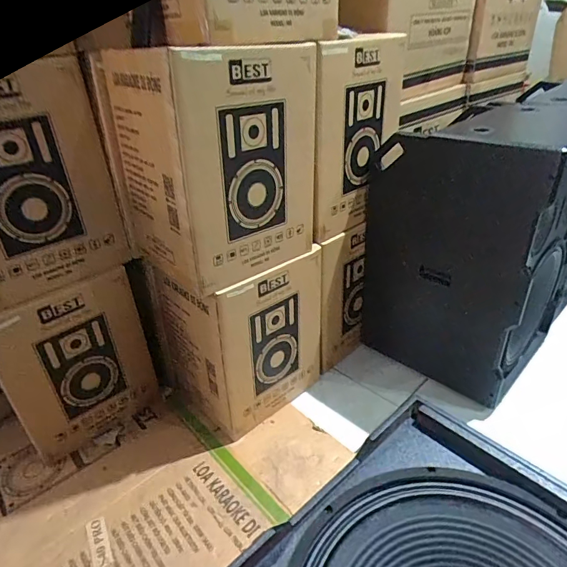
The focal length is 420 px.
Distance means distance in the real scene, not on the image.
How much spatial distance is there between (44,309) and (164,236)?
0.374 metres

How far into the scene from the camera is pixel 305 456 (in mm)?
1250

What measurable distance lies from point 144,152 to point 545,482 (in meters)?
0.966

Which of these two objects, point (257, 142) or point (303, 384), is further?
point (303, 384)

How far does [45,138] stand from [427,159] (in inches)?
42.09

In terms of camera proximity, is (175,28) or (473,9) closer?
(175,28)

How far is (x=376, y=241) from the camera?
1.466m

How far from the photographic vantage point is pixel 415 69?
1452mm

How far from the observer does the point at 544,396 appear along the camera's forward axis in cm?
171.9

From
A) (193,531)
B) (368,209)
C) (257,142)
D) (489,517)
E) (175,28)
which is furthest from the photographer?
(368,209)

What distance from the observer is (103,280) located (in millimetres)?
1170

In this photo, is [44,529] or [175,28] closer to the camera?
[175,28]

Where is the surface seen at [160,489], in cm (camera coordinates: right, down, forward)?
(-34.6, 57.9, 118.1)

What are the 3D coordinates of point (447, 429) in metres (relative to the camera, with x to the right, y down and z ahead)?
(0.272, 0.242, 0.695)

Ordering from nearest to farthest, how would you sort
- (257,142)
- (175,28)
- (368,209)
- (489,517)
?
(489,517)
(175,28)
(257,142)
(368,209)

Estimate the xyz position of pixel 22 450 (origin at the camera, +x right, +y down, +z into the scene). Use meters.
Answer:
(-0.789, 0.505, 1.269)

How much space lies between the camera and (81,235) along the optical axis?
1.078m

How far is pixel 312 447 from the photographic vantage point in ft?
4.193

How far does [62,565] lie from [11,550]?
0.488 ft

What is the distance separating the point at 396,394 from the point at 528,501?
0.908 metres

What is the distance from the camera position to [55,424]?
121.1cm

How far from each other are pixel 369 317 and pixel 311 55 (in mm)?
935

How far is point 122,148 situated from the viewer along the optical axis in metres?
1.015
